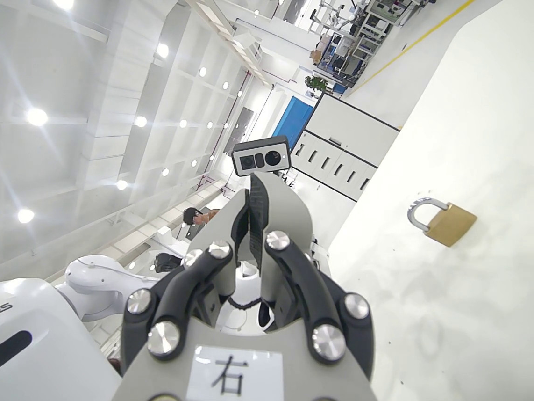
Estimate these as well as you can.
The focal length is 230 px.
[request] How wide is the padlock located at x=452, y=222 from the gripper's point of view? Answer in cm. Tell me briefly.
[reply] Probably around 4.1 cm.
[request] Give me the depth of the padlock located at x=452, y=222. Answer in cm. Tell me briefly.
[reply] It's roughly 23.2 cm from the lens.
